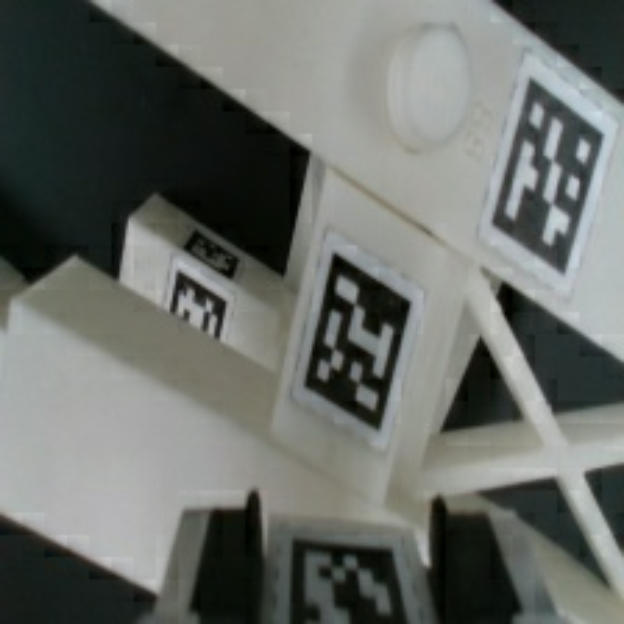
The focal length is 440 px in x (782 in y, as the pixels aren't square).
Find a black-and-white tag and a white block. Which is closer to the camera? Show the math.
Black-and-white tag: at (555, 149), depth ≈ 10.4 cm
White block: at (224, 291), depth ≈ 17.8 cm
Comparison: 10.4 < 17.8
Closer to the camera: black-and-white tag
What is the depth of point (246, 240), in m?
0.204
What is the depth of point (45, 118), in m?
0.190
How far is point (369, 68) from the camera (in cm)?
9.7
